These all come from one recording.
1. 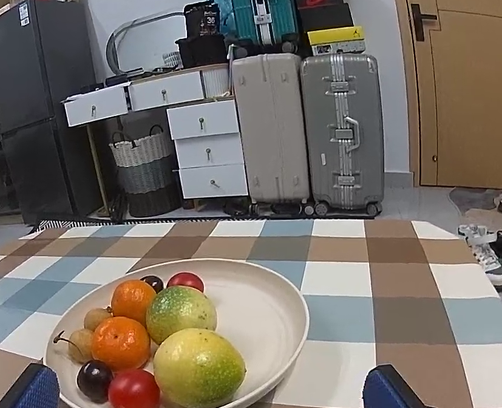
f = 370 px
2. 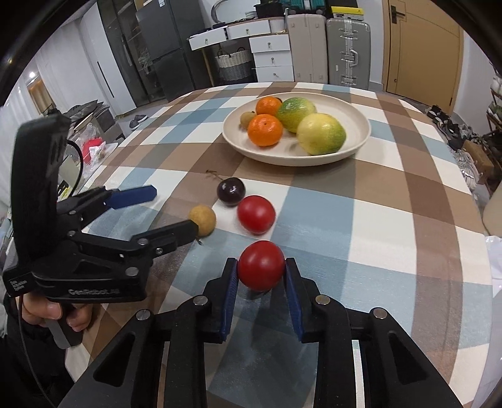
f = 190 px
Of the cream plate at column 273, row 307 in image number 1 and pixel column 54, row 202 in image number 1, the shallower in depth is the cream plate at column 273, row 307 in image number 1.
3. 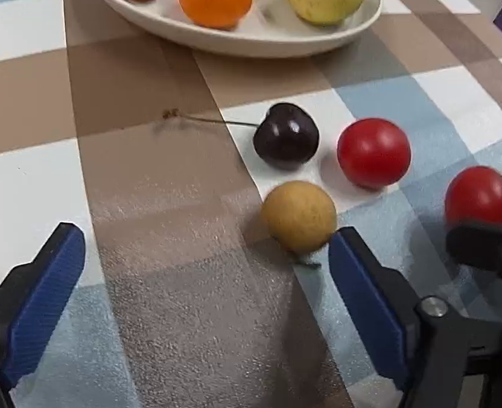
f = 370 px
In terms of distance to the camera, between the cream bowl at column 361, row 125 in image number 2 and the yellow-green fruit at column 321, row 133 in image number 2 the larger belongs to the cream bowl.
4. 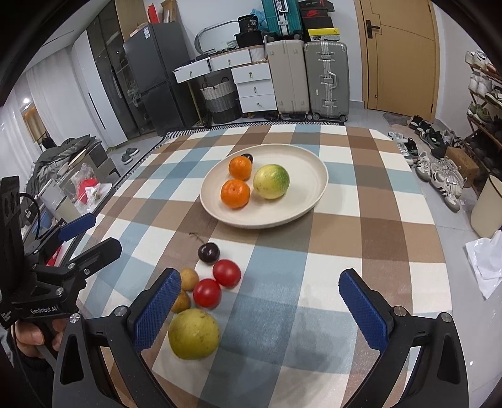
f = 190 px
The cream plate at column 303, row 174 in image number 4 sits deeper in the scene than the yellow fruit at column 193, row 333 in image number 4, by 0.2 meters.
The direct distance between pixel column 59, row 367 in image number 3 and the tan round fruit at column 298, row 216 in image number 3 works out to 0.1 meters.
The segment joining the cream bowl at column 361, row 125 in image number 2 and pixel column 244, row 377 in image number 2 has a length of 0.4 meters.
